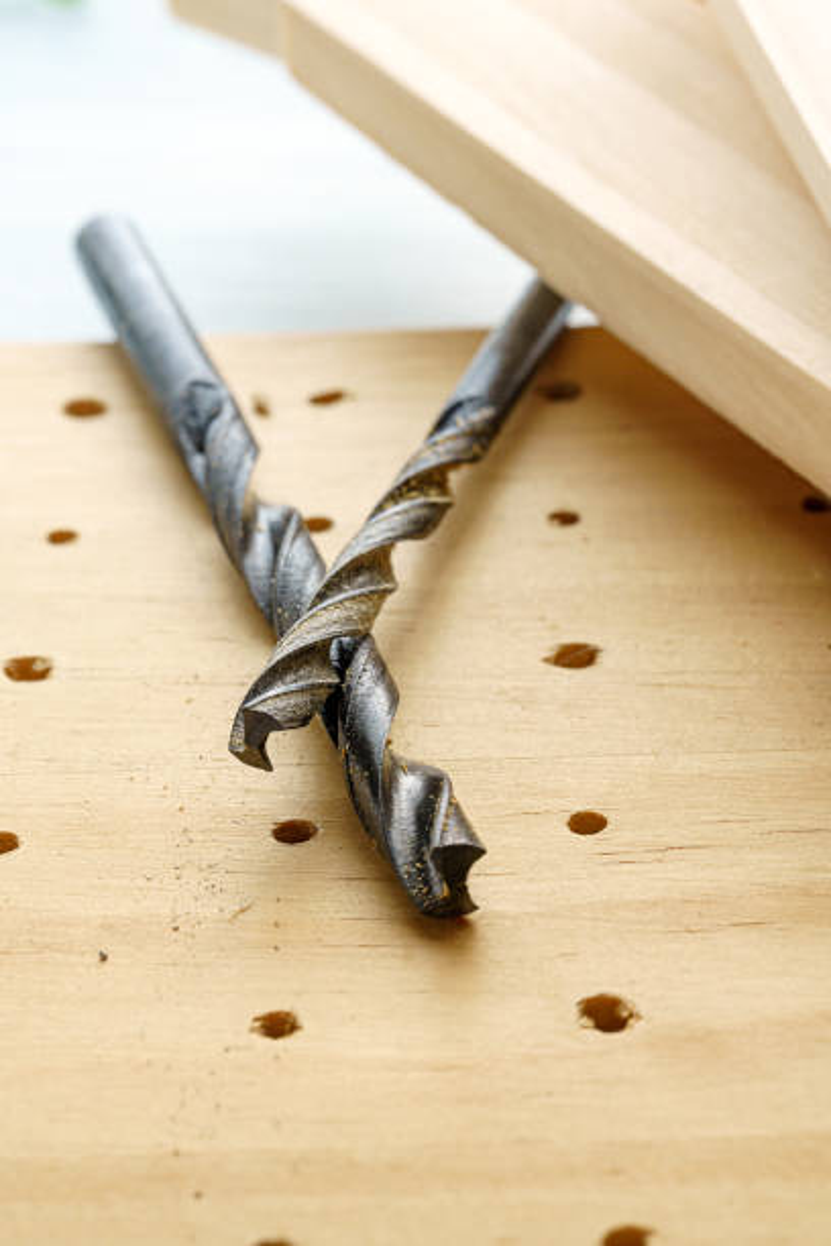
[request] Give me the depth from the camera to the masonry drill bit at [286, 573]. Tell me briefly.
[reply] Looks like 30.9 centimetres.
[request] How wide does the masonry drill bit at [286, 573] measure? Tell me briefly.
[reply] The masonry drill bit at [286, 573]: about 1.0 centimetres.
